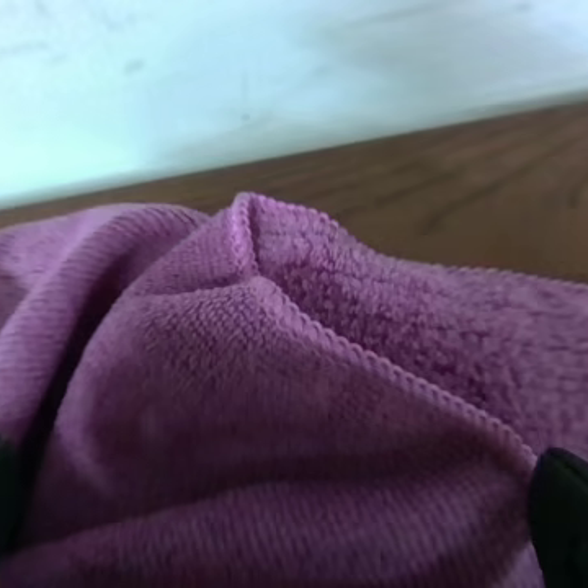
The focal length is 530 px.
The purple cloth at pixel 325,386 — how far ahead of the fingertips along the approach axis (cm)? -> About 0.7 centimeters.
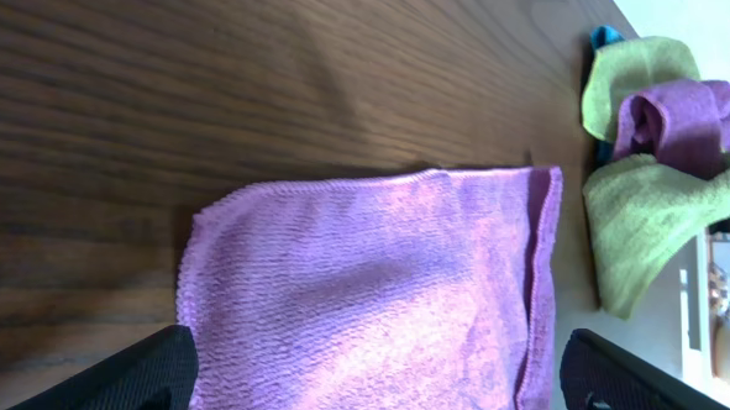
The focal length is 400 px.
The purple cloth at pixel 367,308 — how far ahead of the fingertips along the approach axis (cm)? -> About 6.0 centimeters.
